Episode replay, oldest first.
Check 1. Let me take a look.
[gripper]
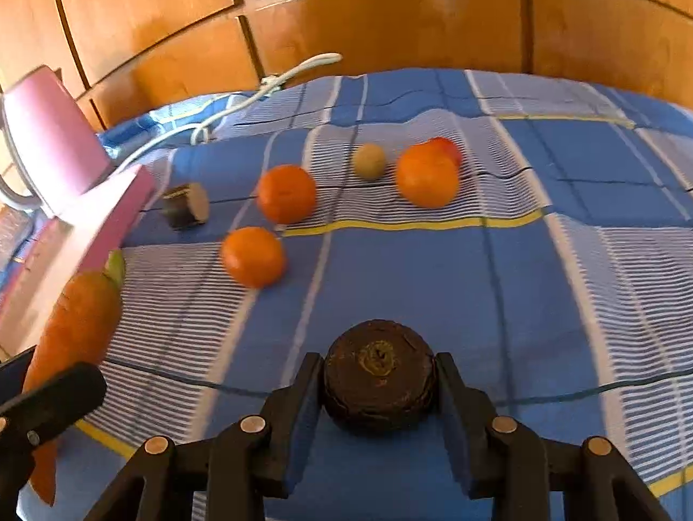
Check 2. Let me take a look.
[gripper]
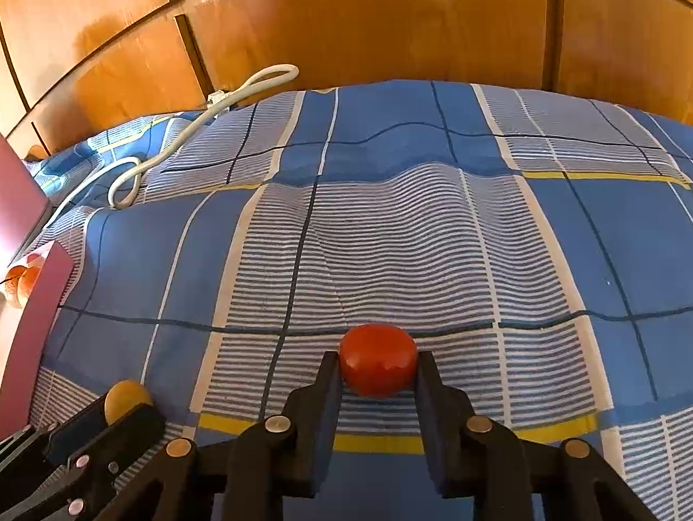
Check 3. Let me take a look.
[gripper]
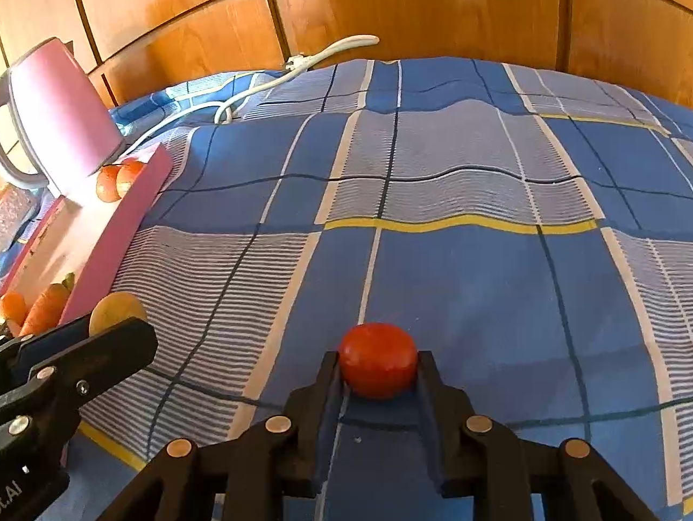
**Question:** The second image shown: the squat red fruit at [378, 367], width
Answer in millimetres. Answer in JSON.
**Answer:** {"answer_mm": 27}

